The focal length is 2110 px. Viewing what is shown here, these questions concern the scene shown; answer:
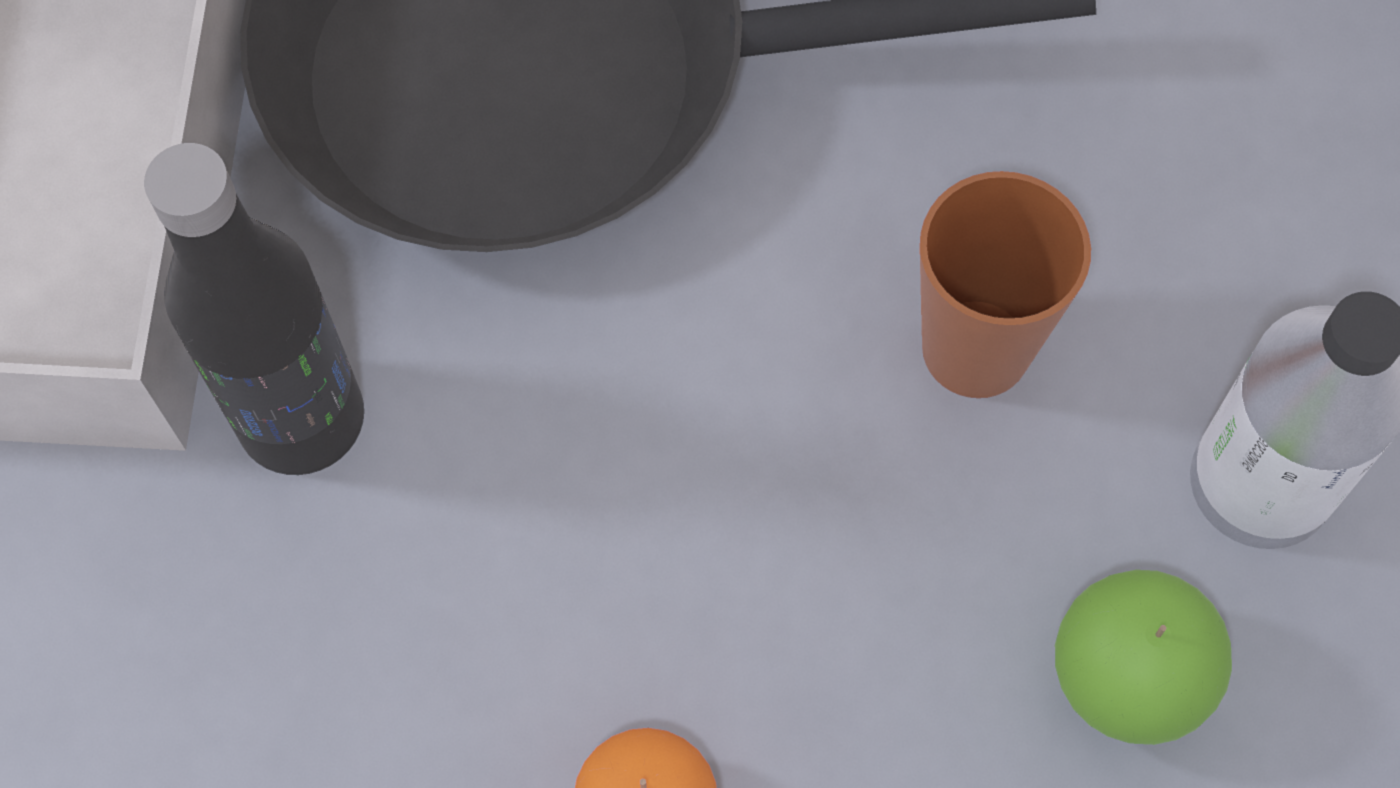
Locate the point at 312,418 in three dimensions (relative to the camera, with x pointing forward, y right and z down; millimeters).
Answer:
(921, -169, 11)

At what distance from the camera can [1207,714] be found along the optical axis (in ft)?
2.90

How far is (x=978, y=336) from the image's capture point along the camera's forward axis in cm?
90.0

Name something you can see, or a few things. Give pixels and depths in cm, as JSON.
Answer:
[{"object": "cup", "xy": [997, 273], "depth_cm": 97.4}]

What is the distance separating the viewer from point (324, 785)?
3.006 ft

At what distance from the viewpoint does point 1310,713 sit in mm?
926

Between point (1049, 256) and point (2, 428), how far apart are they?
1.574 ft

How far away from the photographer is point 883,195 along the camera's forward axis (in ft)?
3.36

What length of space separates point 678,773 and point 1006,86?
1.287ft

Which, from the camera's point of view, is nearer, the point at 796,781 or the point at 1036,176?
the point at 796,781

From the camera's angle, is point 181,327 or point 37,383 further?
point 37,383

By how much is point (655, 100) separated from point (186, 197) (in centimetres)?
32.8

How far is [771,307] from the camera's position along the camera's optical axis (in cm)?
100.2

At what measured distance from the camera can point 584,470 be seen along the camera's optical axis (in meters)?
0.97

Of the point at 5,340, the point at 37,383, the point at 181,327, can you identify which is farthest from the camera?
the point at 5,340

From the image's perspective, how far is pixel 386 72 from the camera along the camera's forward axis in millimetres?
1047

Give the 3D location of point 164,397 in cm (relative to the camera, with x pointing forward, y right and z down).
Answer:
(93.6, -23.7, 0.2)

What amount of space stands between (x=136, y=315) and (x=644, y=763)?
336 millimetres
